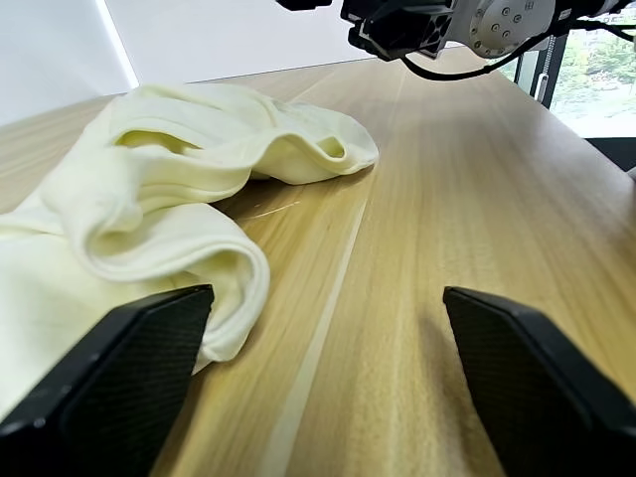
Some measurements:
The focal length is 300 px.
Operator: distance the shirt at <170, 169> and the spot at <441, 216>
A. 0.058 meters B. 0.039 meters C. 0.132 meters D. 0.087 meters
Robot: C.
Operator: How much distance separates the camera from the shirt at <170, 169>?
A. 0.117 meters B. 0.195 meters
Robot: A.
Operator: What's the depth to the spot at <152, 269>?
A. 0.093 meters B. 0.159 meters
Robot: A.
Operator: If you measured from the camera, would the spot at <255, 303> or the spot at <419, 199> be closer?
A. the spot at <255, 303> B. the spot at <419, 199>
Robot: A.
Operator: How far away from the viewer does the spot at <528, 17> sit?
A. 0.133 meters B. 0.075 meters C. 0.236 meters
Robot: C.
